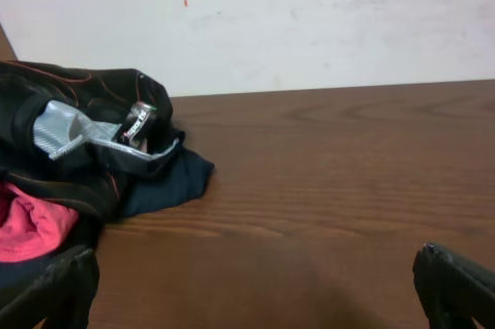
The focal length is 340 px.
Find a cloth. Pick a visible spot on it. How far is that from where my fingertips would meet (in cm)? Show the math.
Where the fingertips would meet: pixel (254, 262), depth ≈ 9.5 cm
Cloth: pixel (177, 187), depth ≈ 37.2 cm
Ahead = object depth - fingertip depth = 37.2 - 9.5 = 27.7 cm
Right of the fingertips ≈ -8.8 cm
Down from the fingertips ≈ 1.6 cm
Straight-line distance = √(ahead² + right² + down²) = √(27.7² + (-8.8)² + 1.6²) = 29.1 cm
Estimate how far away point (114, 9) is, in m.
0.575
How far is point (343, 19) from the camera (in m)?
0.548
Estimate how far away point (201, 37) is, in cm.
58.5
